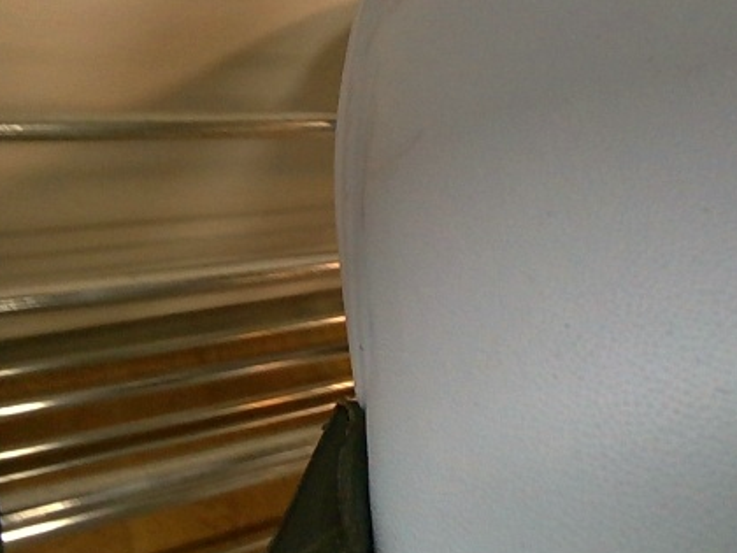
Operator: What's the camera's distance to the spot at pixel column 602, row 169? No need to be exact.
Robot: 0.07 m
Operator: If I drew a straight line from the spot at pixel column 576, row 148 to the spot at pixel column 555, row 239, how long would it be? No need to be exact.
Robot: 0.01 m
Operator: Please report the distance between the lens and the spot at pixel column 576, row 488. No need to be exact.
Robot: 0.07 m
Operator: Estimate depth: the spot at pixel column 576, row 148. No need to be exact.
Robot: 0.07 m
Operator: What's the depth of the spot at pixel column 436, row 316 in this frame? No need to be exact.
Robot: 0.08 m
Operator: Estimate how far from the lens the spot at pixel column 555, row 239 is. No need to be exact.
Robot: 0.07 m
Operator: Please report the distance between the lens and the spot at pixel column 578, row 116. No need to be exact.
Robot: 0.07 m
